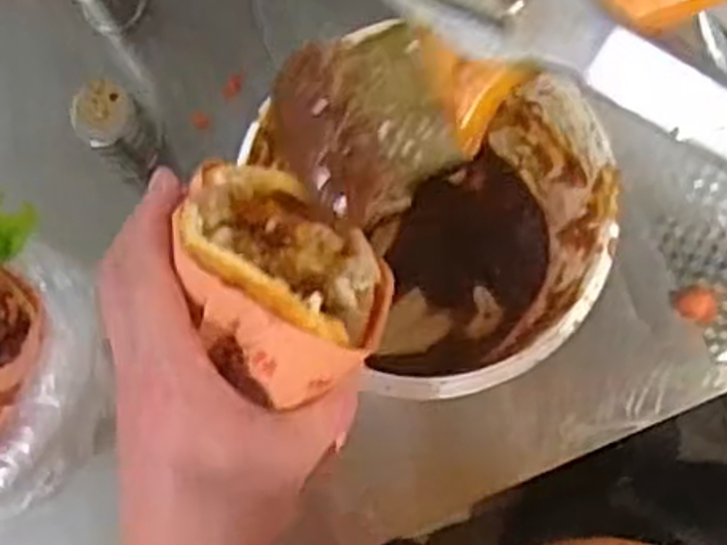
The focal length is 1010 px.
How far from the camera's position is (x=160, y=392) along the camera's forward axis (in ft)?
1.251

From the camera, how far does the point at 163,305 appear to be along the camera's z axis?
38.7 cm

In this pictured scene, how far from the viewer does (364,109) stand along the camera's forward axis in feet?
1.112

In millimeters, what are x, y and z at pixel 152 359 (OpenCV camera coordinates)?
(-81, 33, 382)

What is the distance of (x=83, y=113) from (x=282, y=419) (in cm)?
28.0

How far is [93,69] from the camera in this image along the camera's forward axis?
0.694 m

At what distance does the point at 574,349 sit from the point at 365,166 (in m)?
0.338

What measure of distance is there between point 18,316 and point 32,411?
0.054 meters

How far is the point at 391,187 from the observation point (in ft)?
1.144

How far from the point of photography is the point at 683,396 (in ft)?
2.125

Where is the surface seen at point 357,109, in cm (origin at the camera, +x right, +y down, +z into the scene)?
(-0.2, -5.3, 33.9)

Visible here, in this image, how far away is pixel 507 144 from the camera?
2.050ft

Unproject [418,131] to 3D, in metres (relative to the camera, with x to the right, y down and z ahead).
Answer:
(0.017, -0.045, 0.337)

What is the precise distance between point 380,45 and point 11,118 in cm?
38.6

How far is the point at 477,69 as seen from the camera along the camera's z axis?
1.059 ft

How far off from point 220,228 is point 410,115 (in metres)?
0.120

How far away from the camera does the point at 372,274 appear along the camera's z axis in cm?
41.6

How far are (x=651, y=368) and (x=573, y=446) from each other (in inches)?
2.68
